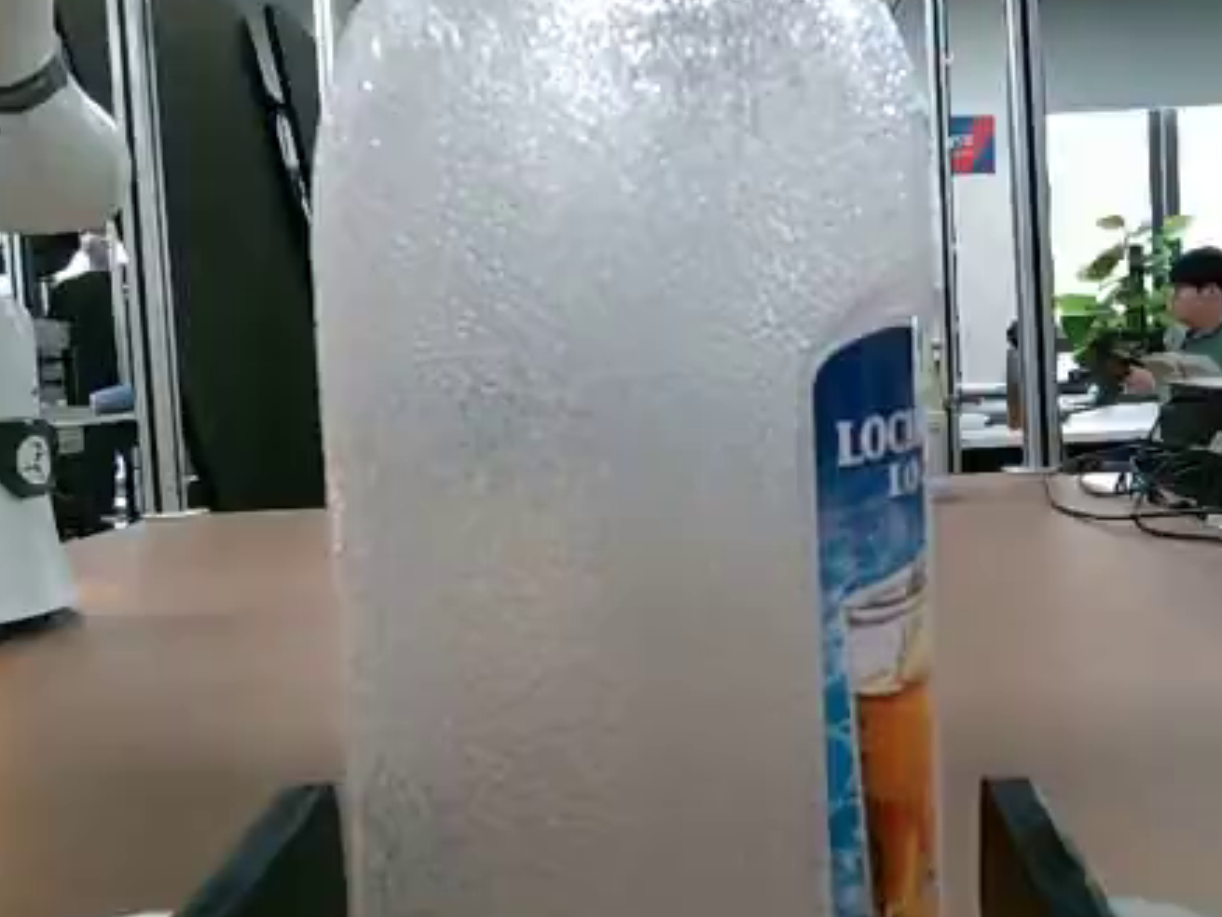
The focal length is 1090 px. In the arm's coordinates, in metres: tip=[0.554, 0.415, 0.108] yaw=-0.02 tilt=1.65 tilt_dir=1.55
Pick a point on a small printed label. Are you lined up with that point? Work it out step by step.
Small printed label: at (873, 686)
Where the gripper would land if lowered vertically: below the image
Error right in the image ~ 0.026 m
Error up in the image ~ -0.019 m (measured in the arm's xy plane; from this camera angle, the point appears above the landing spot)
Image right, in the arm's axes = (cos(yaw), sin(yaw)) = (cos(-0.02), sin(-0.02)) = (1.000, -0.020)
Image up, in the arm's axes = (-sin(yaw), cos(yaw)) = (0.020, 1.000)
Move = error right * image right + error up * image up = 0.026 * (1.000, -0.020) + (-0.019) * (0.020, 1.000) = (0.026, -0.020) m
Goal = tip + move = (0.554, 0.415) + (0.026, -0.020) = (0.580, 0.395) m
Distance to move = sqrt(0.026**2 + (-0.020)**2) = 0.033 m
Lined up (within 0.02 m)? 0.033 >= 0.02, so no
